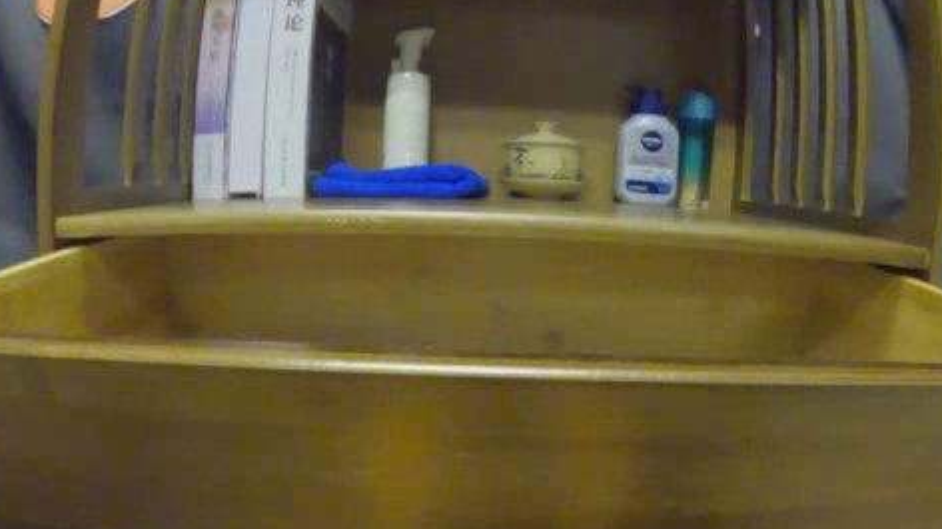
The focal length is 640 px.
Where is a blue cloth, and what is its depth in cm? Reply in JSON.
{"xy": [436, 180], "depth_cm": 51.3}
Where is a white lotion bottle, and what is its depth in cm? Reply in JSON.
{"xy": [410, 86], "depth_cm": 57.5}
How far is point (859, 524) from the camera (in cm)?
15.6
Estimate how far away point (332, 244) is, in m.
0.398
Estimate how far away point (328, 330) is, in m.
0.418
